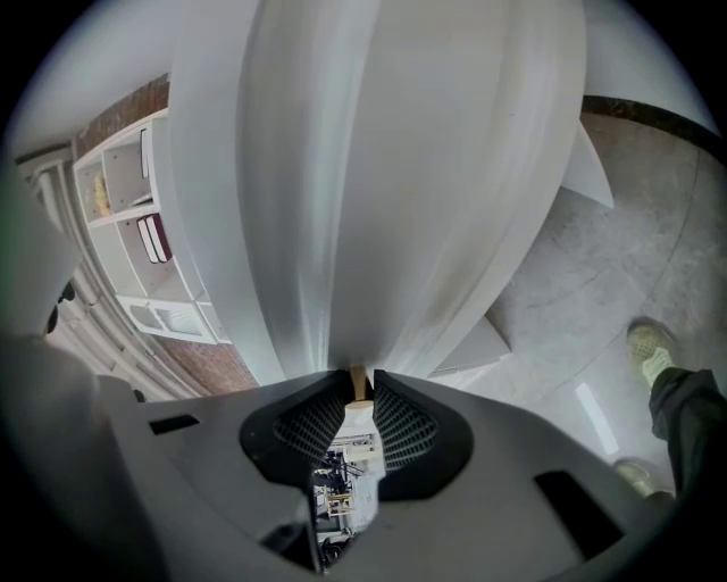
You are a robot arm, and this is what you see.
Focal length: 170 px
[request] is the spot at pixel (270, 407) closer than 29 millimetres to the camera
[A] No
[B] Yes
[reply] A
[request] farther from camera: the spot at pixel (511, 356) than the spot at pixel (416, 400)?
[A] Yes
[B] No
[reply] A
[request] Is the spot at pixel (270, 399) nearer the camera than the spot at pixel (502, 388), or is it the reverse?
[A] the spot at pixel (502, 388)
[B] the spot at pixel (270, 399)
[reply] B
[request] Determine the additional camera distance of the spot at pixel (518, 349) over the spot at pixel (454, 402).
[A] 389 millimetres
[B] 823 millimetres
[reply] A
